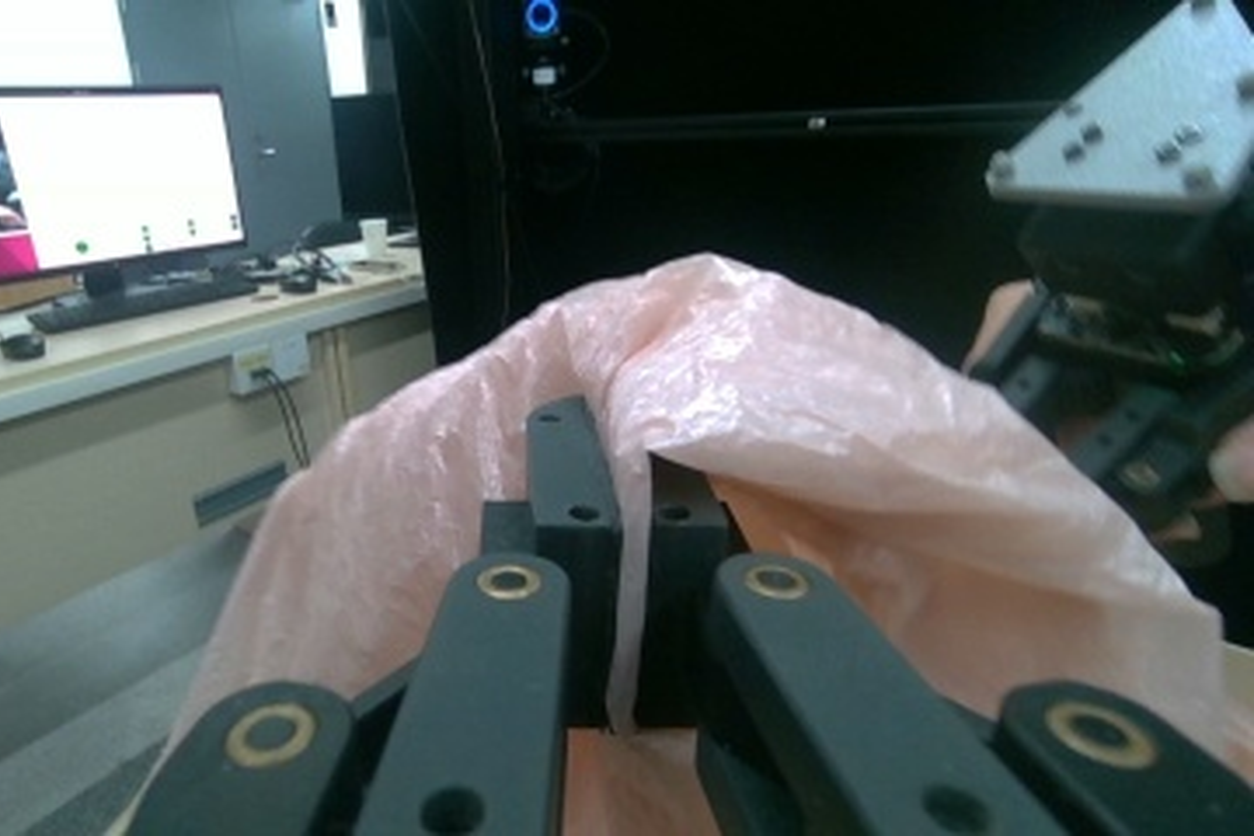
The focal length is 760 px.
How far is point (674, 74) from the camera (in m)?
1.30
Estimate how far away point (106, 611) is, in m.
1.83
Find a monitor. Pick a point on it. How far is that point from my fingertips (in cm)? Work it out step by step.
Where the fingertips would meet: at (582, 467), depth: about 11.4 cm
Monitor: at (71, 179), depth: about 149.6 cm
Forward = object depth - fingertip depth = 149.6 - 11.4 = 138.2 cm
Right of the fingertips: about -90.1 cm
Down from the fingertips: about -48.3 cm
Distance = sqrt(forward^2 + right^2 + down^2) = sqrt(138.2^2 + (-90.1)^2 + (-48.3)^2) = 171.9 cm
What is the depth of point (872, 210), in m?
1.17
